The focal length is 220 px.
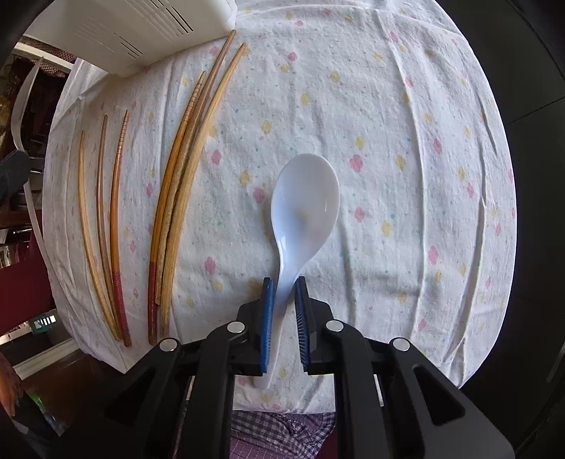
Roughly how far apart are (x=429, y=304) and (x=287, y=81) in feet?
0.580

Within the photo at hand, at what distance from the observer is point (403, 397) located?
4.4cm

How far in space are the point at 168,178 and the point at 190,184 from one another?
18 millimetres

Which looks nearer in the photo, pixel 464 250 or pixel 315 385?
pixel 464 250

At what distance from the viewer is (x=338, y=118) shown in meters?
0.116

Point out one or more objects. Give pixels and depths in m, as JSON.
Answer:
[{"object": "white spoon", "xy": [305, 201], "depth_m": 0.119}, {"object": "desk", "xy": [406, 141], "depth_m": 0.110}]

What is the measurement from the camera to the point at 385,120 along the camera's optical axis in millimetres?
112

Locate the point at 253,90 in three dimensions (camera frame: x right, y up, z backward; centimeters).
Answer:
(-1.8, 9.6, -12.3)

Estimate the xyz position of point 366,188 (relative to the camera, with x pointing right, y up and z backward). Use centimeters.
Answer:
(5.0, 2.6, -11.8)

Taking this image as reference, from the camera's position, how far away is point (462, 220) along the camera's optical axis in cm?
10.8

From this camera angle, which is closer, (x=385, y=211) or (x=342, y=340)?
(x=342, y=340)

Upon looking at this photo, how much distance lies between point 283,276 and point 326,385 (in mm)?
96

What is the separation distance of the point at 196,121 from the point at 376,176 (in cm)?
12.3

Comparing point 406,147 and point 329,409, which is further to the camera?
point 329,409

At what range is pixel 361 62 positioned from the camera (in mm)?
109

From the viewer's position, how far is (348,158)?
11.8 centimetres

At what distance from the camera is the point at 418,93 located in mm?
104

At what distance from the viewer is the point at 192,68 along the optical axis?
128 millimetres
